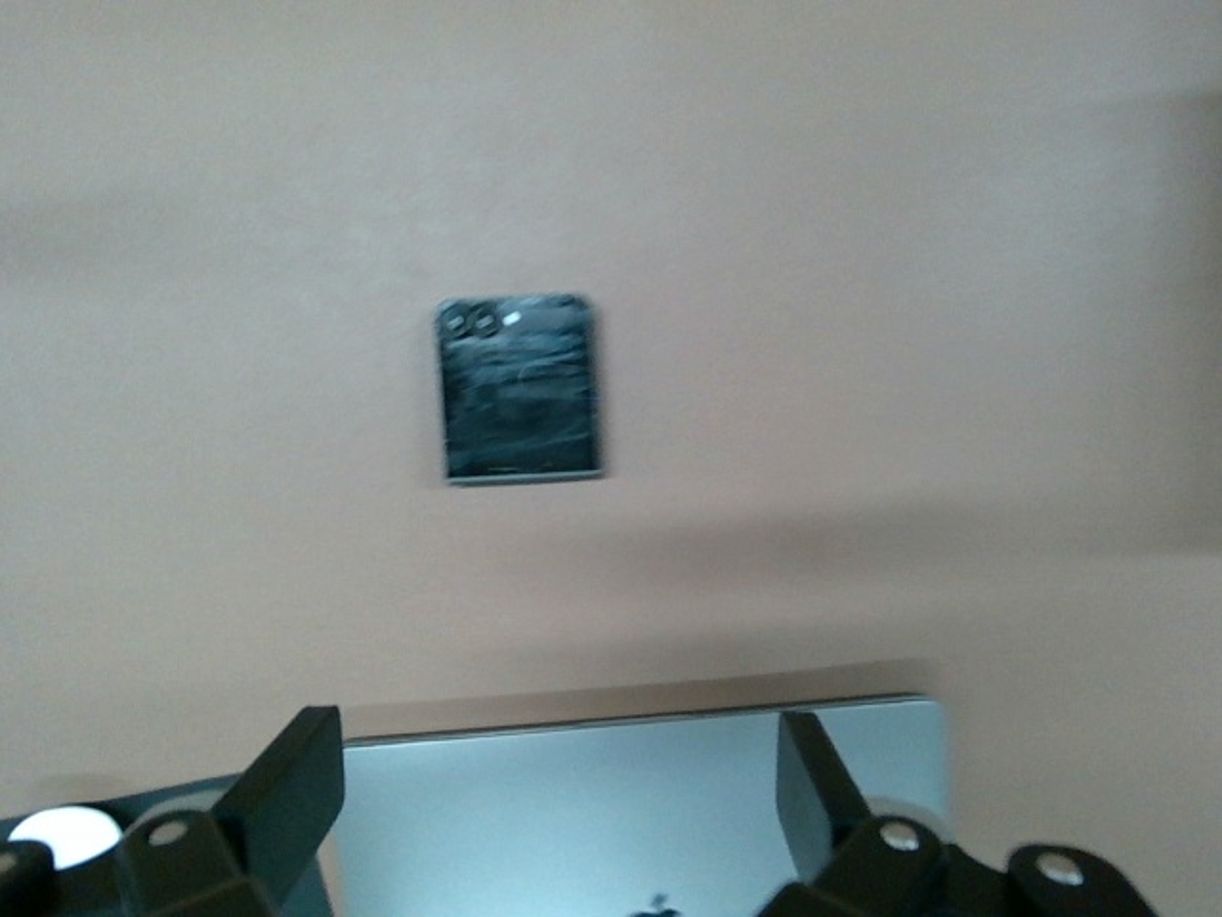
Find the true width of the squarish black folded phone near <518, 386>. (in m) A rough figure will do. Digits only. 0.07
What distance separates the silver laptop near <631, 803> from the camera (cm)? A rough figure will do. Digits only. 36
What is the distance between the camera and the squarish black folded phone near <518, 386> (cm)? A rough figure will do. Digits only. 35
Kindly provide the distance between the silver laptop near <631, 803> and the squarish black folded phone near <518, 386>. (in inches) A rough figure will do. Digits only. 8
